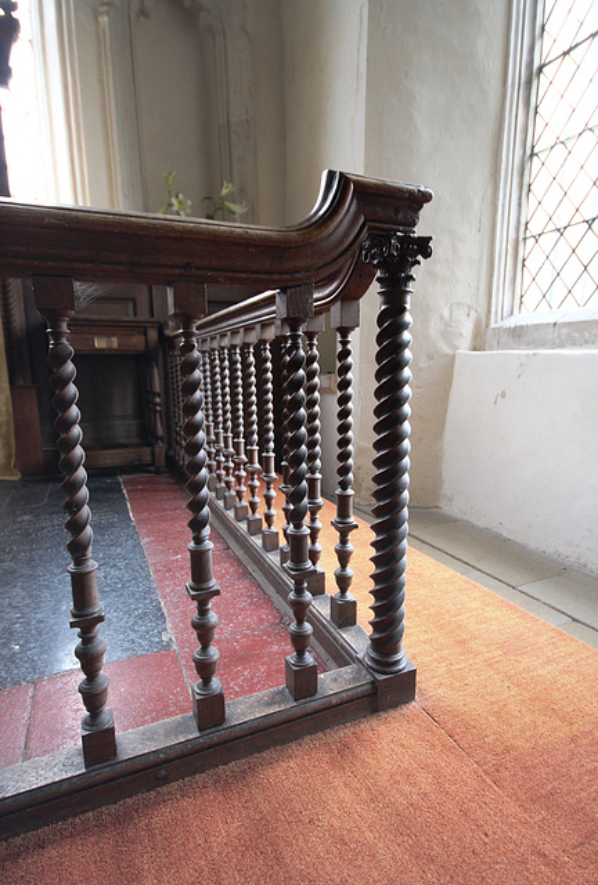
(1) Compute the real length of the barley twist column located at (79, 523). Measure in cm. No need to be exact.
Solution: 65 cm
(2) What gripper opening do I need for the carved capital located at (396, 253) in cm? No need to be exact.
Solution: 11 cm
(3) In three-dimensional space, how far apart are the carved capital located at (396, 253) and the barley twist column located at (79, 523) in cm? No need to be exact.
Solution: 60 cm
